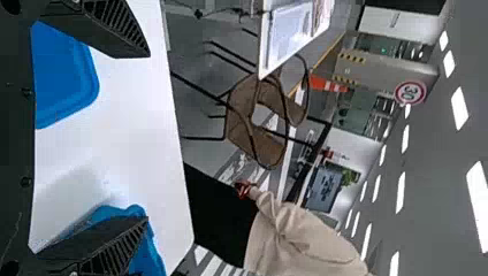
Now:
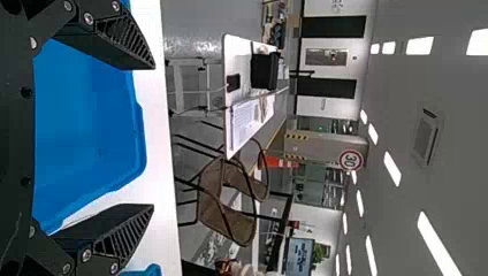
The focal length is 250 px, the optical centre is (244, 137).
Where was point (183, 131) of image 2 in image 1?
[218, 38]
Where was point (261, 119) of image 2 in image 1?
[311, 31]
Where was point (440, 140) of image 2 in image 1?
out of view
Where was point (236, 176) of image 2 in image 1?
[273, 96]
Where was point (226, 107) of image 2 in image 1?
[263, 12]
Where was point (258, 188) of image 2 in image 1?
[294, 111]
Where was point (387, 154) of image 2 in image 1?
[458, 90]
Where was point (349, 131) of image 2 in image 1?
[418, 57]
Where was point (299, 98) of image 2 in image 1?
[367, 9]
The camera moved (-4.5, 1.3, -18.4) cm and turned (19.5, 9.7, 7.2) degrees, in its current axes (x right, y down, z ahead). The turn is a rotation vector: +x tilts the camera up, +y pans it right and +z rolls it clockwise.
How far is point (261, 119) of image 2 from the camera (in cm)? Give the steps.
Same point in image 1: (311, 31)
Lens distortion: small
Corrected for the turn = (311, 31) rotated by (-19.5, -9.7, -7.2) degrees = (256, 119)
Disparity in x = 256 - 261 = -5 px, too small to triangulate
Depth by eye ≈ 183.7 cm
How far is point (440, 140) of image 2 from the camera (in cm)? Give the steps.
Same point in image 1: out of view, so can't triangulate
Depth by eye ≈ 338.2 cm
